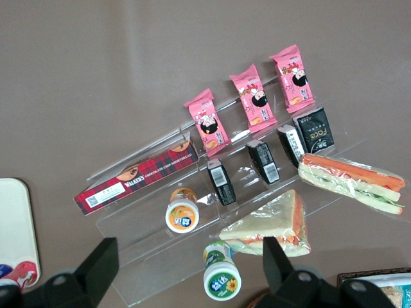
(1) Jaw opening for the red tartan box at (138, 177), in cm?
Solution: around 4.5 cm
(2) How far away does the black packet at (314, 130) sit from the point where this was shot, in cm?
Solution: around 44.2 cm
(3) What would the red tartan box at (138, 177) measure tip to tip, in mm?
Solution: around 237 mm
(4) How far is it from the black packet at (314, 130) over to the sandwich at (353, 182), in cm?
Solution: around 11.8 cm
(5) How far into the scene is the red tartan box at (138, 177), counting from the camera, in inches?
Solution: around 17.7 in
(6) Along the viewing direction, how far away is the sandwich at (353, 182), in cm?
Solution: around 36.1 cm
